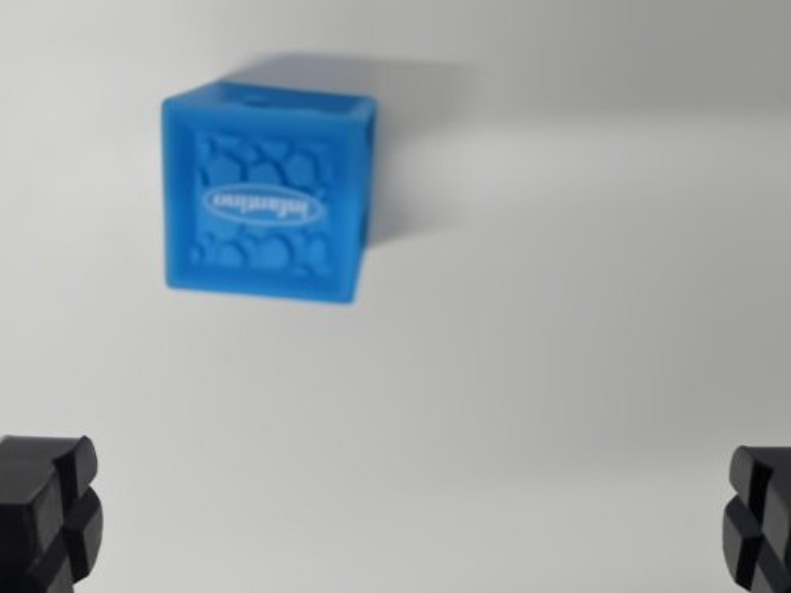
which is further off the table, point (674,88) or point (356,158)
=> point (356,158)
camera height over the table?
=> around 0.265 metres
